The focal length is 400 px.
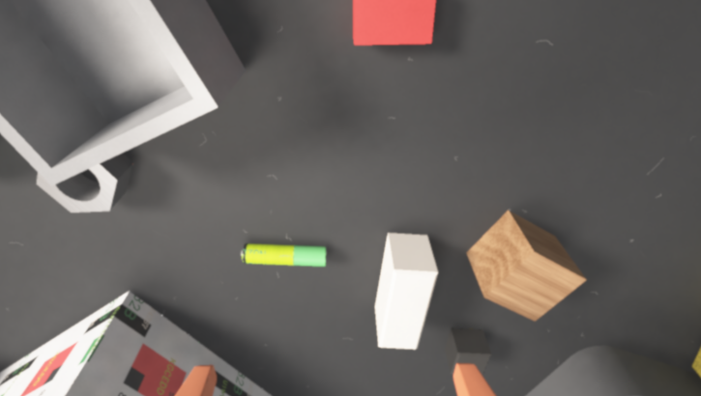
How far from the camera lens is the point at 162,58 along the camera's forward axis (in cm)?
16.2

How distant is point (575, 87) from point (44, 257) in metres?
0.28

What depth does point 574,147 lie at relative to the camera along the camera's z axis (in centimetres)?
19.0

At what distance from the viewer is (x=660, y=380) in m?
0.26

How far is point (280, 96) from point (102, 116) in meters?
0.08

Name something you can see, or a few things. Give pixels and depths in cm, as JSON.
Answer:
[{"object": "tray", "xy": [78, 55], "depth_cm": 16.0}, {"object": "nut", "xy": [87, 189], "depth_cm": 18.9}, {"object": "battery", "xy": [283, 254], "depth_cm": 21.0}, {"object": "block", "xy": [404, 290], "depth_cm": 19.5}]

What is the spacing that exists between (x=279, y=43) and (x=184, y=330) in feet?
0.63

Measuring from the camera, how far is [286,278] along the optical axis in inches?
9.13

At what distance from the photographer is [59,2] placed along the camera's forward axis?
15.0 centimetres

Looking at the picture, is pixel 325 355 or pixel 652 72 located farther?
pixel 325 355

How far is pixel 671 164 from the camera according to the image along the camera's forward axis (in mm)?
196

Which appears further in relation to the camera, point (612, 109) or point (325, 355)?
point (325, 355)

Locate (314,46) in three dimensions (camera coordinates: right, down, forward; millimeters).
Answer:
(-15, -62, 164)

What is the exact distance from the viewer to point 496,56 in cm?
16.7

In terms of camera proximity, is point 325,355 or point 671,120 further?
point 325,355

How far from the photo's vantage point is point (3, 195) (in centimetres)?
19.9

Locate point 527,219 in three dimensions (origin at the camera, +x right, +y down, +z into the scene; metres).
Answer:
(0.092, 0.011, 0.212)

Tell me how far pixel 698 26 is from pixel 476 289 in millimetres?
157
